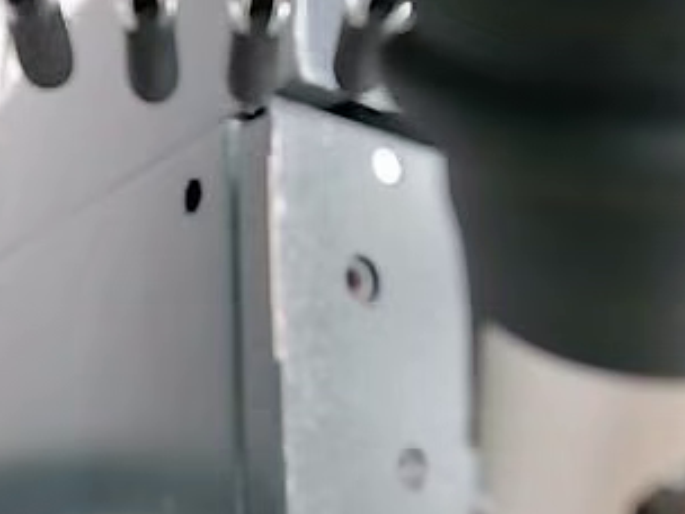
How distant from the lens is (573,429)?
7.7cm

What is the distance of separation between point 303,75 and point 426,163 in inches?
2.08

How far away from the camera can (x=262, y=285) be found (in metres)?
0.17

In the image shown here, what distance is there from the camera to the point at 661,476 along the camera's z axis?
0.08 metres

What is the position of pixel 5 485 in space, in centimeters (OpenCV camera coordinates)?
(-14.5, 9.9, 28.2)

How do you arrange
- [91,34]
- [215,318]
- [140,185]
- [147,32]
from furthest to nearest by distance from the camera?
1. [91,34]
2. [140,185]
3. [215,318]
4. [147,32]

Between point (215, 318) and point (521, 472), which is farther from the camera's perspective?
point (215, 318)

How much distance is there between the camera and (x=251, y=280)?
0.17 meters

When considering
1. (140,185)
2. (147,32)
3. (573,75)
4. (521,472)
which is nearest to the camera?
(573,75)

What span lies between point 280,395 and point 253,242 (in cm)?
4.1

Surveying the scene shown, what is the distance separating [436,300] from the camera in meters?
0.20

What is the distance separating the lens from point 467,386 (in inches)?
8.04

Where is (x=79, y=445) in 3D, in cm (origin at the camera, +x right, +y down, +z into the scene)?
(-9.1, 6.6, 23.2)

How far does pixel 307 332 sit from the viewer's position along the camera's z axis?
169 mm

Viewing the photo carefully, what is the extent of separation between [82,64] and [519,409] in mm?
277

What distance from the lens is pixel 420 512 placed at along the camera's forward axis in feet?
0.58

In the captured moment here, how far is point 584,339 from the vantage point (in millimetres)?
71

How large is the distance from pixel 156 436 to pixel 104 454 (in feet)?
0.12

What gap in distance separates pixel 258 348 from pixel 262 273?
1.8 centimetres

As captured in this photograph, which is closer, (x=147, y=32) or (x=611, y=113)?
(x=611, y=113)

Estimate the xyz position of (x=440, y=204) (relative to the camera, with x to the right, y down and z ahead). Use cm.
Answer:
(2.8, -1.5, 22.0)

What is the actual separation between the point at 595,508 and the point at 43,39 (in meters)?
0.13
